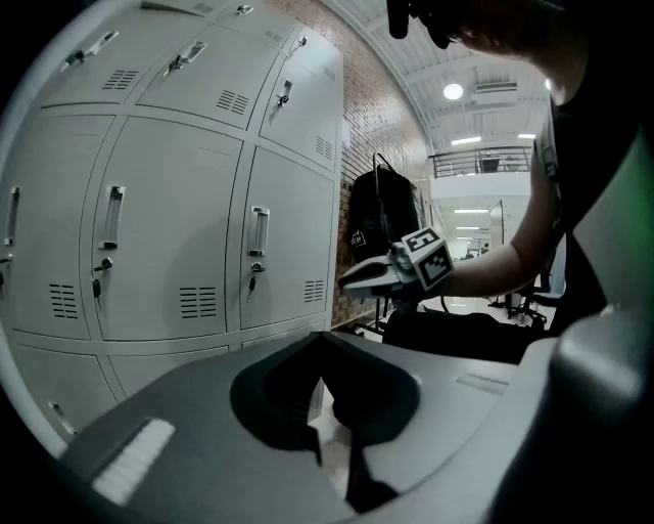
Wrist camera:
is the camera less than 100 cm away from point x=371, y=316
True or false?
false
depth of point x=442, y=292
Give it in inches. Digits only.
10.7
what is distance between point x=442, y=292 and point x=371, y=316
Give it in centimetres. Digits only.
156.0
